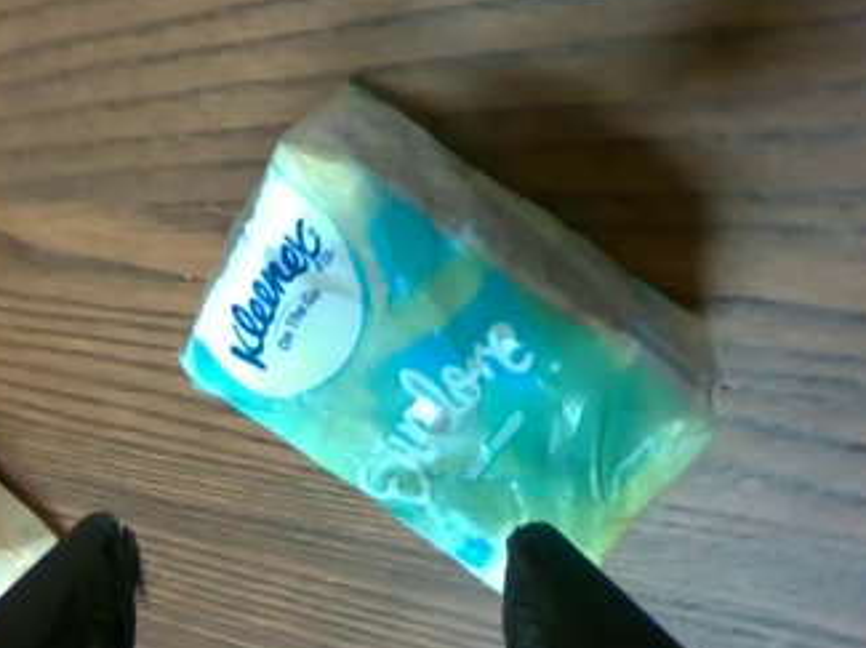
Between the small teal packet and the white label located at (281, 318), which one has the shorter length in reality?
a: the white label
b: the small teal packet
a
Horizontally in the photo, is the path from the white label to the small teal packet to the right or to the left?
a: left
b: right
b
